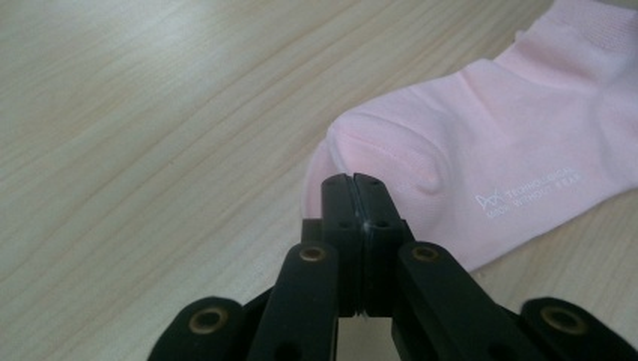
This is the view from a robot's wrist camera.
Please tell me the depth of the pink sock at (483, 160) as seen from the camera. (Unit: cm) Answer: 14.3
